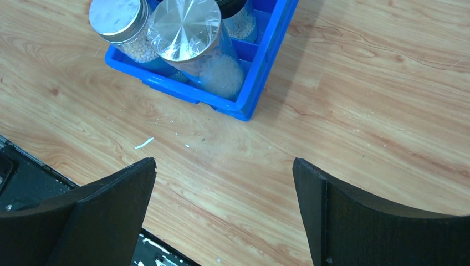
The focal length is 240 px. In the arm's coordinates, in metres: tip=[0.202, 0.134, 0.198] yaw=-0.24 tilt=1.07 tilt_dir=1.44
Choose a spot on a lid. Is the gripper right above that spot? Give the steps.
Lid: at (185, 20)
Where the gripper would land: (254, 171)
Gap right in the picture ≈ -0.041 m
Gap up in the picture ≈ 0.124 m
Picture right, in the arm's axes = (cos(yaw), sin(yaw)) = (cos(-0.24), sin(-0.24)) = (0.971, -0.238)
Picture up, in the arm's axes = (-sin(yaw), cos(yaw)) = (0.238, 0.971)
Move = gap right · picture right + gap up · picture up = -0.041 · (0.971, -0.238) + 0.124 · (0.238, 0.971) = (-0.010, 0.130) m
Goal = tip + move = (0.202, 0.134) + (-0.010, 0.130) = (0.192, 0.264) m
Distance to move = √((-0.010)² + 0.130²) = 0.130 m
Lined up (within 0.02 m)? 0.130 ≥ 0.02, so no
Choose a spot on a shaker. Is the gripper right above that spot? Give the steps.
Shaker: at (118, 16)
Where the gripper would land: (254, 171)
Gap right in the picture ≈ -0.111 m
Gap up in the picture ≈ 0.141 m
Picture right, in the arm's axes = (cos(yaw), sin(yaw)) = (cos(-0.24), sin(-0.24)) = (0.971, -0.238)
Picture up, in the arm's axes = (-sin(yaw), cos(yaw)) = (0.238, 0.971)
Move = gap right · picture right + gap up · picture up = -0.111 · (0.971, -0.238) + 0.141 · (0.238, 0.971) = (-0.074, 0.163) m
Goal = tip + move = (0.202, 0.134) + (-0.074, 0.163) = (0.128, 0.297) m
Distance to move = √((-0.074)² + 0.163²) = 0.179 m
Lined up (within 0.02 m)? 0.179 ≥ 0.02, so no
